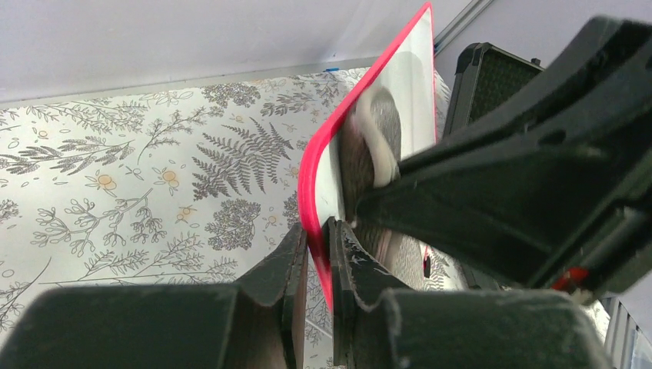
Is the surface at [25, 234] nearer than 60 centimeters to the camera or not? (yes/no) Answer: yes
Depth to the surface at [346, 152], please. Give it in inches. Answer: 5.8 inches
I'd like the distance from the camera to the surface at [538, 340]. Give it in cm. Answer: 3.1 centimeters
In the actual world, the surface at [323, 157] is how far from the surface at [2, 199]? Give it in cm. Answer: 30.0 centimeters
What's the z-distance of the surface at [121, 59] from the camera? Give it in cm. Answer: 35.0 centimeters
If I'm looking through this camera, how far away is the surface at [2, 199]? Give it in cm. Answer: 27.0 centimeters
